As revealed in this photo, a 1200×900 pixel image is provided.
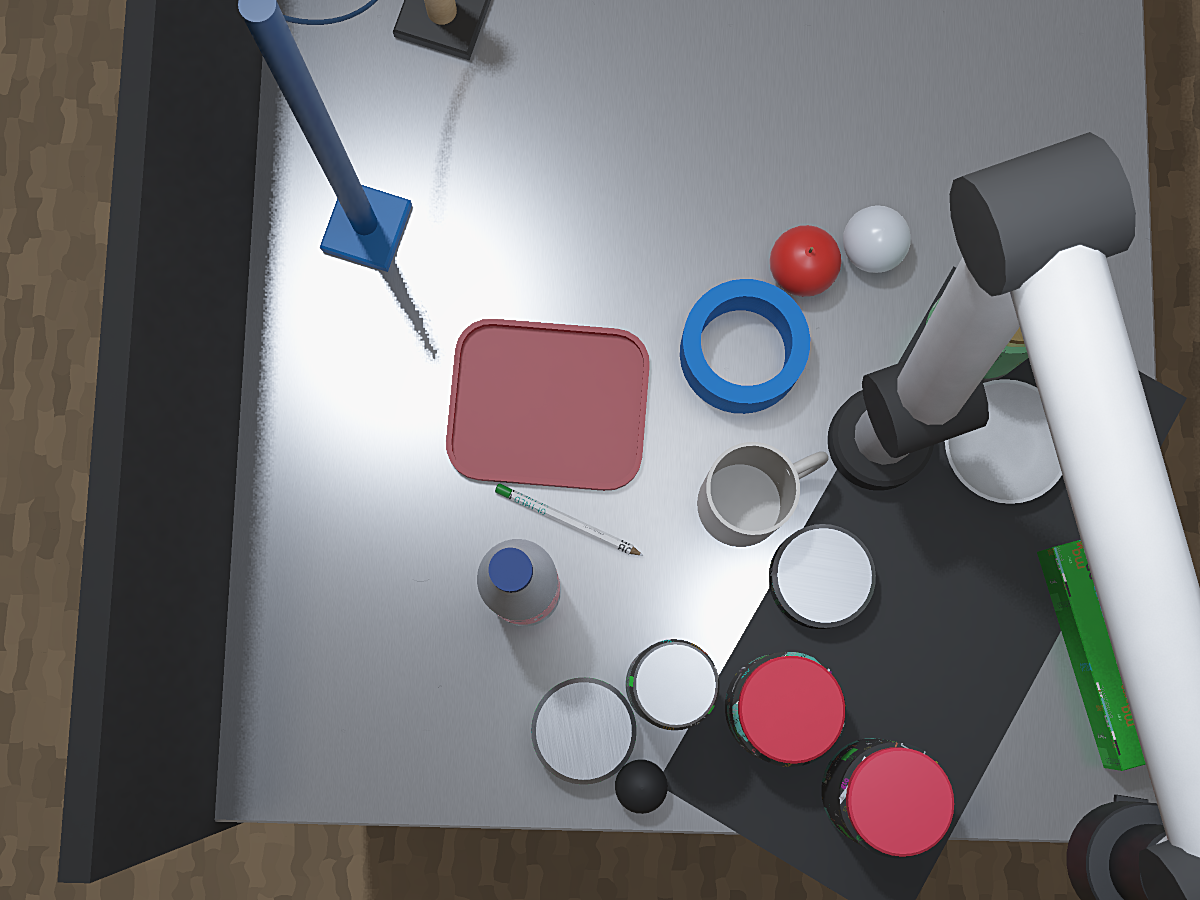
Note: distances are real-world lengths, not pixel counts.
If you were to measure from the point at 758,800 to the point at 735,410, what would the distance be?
0.323 m

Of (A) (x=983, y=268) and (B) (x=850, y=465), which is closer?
(A) (x=983, y=268)

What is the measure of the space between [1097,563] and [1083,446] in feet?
0.207

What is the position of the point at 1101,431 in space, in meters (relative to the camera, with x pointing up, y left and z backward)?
(0.009, -0.252, -0.753)

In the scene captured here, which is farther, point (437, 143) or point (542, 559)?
point (437, 143)

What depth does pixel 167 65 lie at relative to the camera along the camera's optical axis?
104.0 centimetres

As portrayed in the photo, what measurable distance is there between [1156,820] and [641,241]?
24.95 inches

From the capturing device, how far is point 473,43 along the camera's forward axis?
1.319 metres

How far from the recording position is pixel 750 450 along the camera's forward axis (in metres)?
1.192

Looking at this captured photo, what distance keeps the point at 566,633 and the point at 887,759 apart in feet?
0.940

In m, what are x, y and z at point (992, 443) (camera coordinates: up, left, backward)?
(0.006, -0.333, -1.271)

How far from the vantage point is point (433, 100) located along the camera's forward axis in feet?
4.333

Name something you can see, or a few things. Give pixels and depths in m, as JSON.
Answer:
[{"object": "tray", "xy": [548, 404], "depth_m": 1.276}, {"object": "jar", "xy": [673, 684], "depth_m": 1.092}]

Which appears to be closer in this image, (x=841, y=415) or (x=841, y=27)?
(x=841, y=415)

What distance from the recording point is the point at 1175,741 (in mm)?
765

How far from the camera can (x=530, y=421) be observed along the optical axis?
1273 mm

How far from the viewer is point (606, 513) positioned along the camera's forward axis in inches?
49.79

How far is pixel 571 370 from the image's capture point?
1281 millimetres
